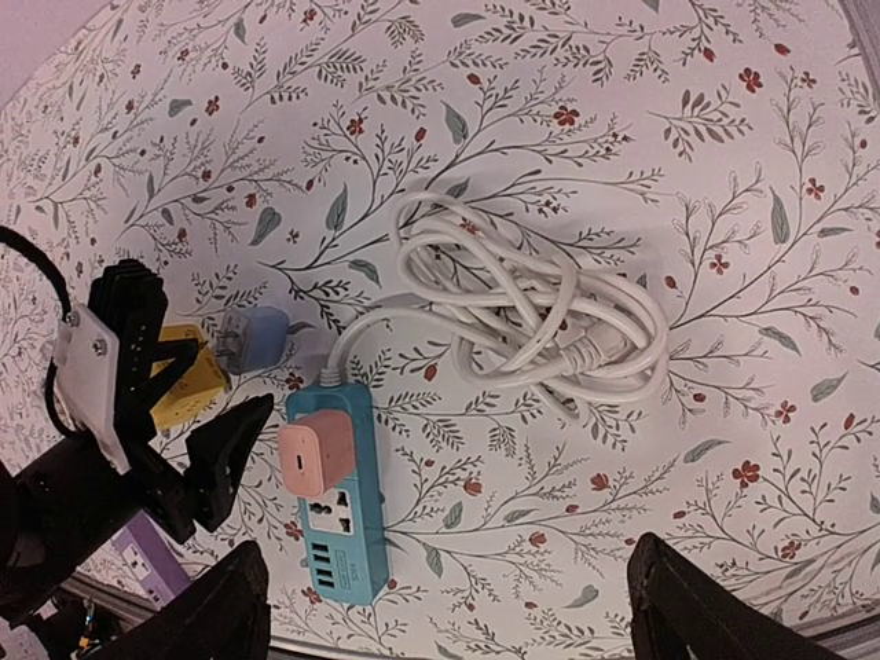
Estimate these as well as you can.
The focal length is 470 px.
To pass between the pink plug and the purple power strip at (x=139, y=542) without going around either, which side of the pink plug should the fingers skim past, left or right?
left
Suppose the photo fades out column by column, beginning on the right. Is the purple power strip at (x=139, y=542) gone before the middle of the picture?
no
To close the horizontal gap between the yellow cube adapter and the gripper by moving only the gripper, should it be shifted left or right?
left
Which way, right or left, is the correct direction to pan the camera to centre the yellow cube adapter?
left
Cropping slivers off the image's lower edge, which object is lost sooner, the yellow cube adapter or the purple power strip at (x=139, y=542)?
the purple power strip
Coming at the teal power strip at (x=344, y=525) from the side opposite the gripper: is that from the left or right in the image?
left
